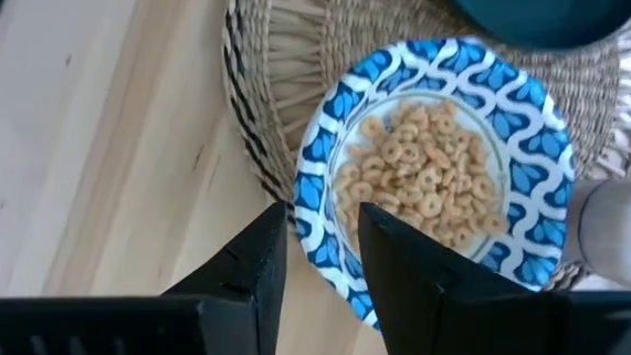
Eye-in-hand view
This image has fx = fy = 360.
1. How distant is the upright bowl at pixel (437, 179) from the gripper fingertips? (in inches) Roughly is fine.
about 6 inches
